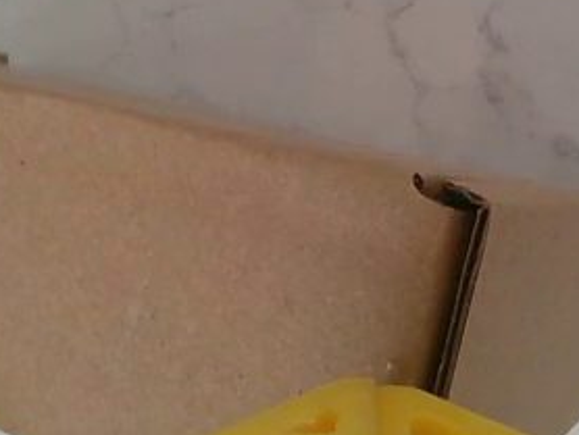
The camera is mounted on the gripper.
From the camera's viewpoint, the closer of the box at (121, 252) and the spot at pixel (296, 88) is the box at (121, 252).
From the lens, the spot at pixel (88, 286) is about 5.1 inches away.
Of the spot at pixel (69, 38) and the spot at pixel (101, 371), the one nearer the lens is the spot at pixel (101, 371).
